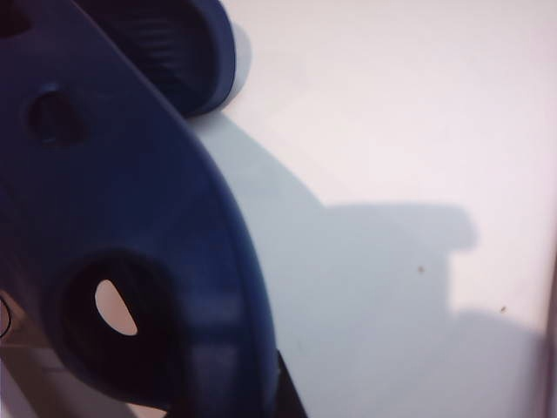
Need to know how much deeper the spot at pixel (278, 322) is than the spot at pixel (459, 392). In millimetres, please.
37 millimetres
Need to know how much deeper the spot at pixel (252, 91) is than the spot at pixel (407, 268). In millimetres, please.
62 millimetres
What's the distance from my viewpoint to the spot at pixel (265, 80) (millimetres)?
282 millimetres
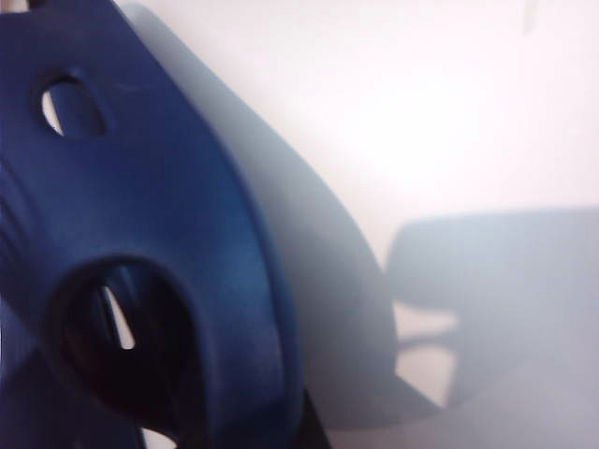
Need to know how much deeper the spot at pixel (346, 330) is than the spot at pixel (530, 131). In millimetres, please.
32 millimetres
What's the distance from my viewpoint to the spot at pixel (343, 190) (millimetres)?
148 millimetres
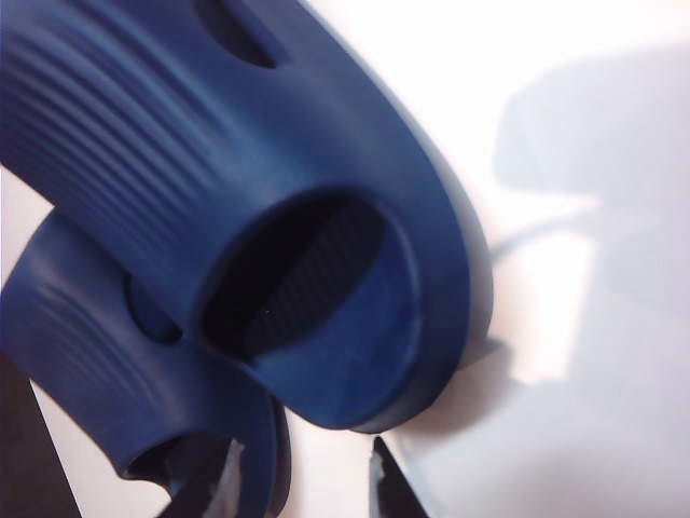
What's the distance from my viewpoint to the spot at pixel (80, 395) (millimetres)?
215 millimetres
